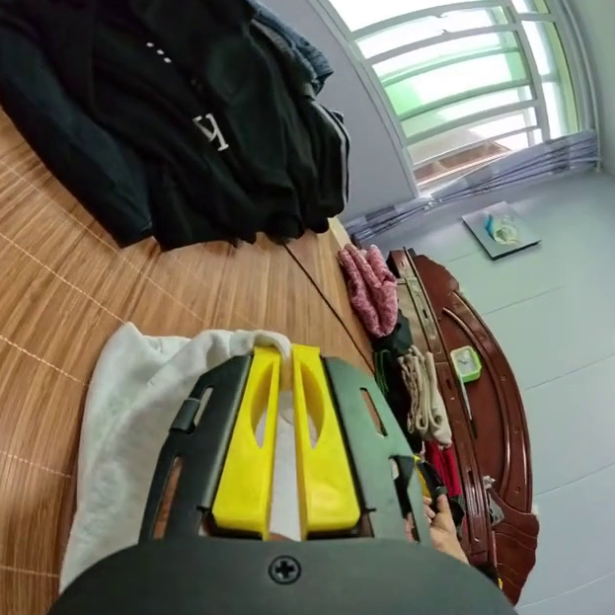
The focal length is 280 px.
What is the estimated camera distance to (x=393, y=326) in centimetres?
130.6

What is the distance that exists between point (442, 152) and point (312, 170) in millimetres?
2492

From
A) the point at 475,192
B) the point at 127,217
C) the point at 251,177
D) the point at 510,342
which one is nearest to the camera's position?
the point at 127,217

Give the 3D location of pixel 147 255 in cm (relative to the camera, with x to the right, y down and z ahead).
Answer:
(-19.7, -7.2, 31.3)

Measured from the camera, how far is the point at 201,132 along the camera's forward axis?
0.366 meters

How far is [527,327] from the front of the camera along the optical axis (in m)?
1.659

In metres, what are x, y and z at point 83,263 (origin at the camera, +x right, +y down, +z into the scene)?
(-0.227, -0.055, 0.228)

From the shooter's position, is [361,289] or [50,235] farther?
[361,289]

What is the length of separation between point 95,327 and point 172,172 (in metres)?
0.233

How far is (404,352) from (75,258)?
129.3cm

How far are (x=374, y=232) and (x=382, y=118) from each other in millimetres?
1097

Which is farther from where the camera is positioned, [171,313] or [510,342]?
[510,342]

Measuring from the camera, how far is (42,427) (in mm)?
137

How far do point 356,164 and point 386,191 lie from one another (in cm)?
39.7

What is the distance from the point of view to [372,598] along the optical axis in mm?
33

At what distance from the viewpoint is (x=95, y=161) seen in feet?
0.770

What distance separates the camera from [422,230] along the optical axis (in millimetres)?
2670

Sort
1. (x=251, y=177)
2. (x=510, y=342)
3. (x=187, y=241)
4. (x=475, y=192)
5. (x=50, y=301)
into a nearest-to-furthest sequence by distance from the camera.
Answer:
(x=50, y=301) → (x=187, y=241) → (x=251, y=177) → (x=510, y=342) → (x=475, y=192)

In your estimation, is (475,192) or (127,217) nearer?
(127,217)

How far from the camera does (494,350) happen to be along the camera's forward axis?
1.678 m

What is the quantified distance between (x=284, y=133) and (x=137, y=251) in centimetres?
41.3

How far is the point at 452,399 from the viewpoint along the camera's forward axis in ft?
4.816

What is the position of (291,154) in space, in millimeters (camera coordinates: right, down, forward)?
(-29, -340, 574)
